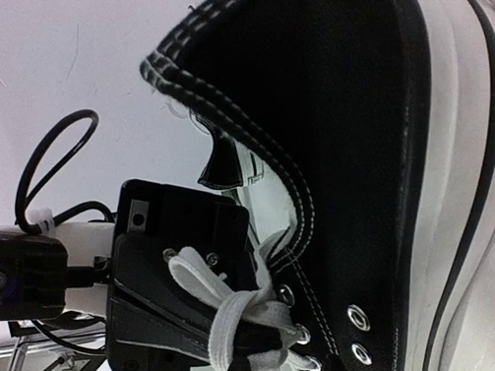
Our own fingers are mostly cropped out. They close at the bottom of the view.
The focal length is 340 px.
the shoe horizontal offset from tool tip	right by 1 centimeter
gripper line to the shoe, vertical (wrist cam)	up by 8 centimeters
